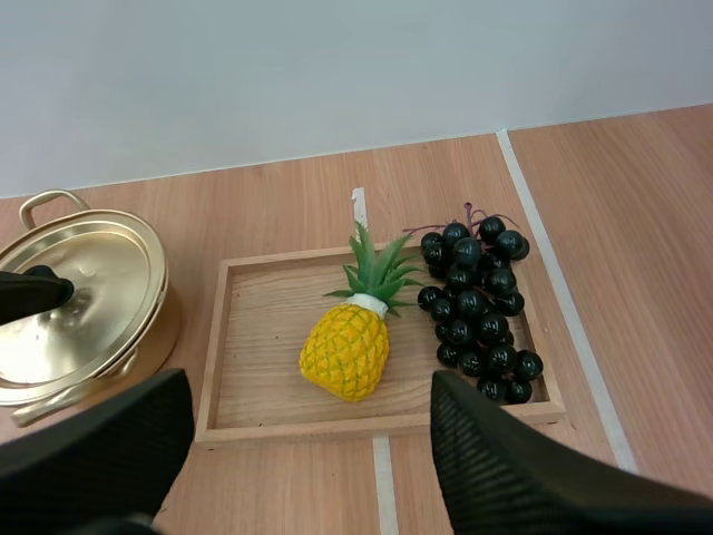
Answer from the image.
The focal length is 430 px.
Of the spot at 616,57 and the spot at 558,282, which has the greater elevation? It's the spot at 616,57.
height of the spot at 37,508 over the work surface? Its height is 26.9 cm.
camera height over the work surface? It's 33.5 cm up.
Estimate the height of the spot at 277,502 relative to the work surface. Its height is 0.0 cm.
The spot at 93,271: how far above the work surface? Its height is 7.3 cm.
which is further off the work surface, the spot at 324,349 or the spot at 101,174 It's the spot at 324,349.
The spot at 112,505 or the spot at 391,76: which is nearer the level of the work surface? It's the spot at 391,76.
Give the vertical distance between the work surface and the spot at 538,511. It's 26.3 cm up.
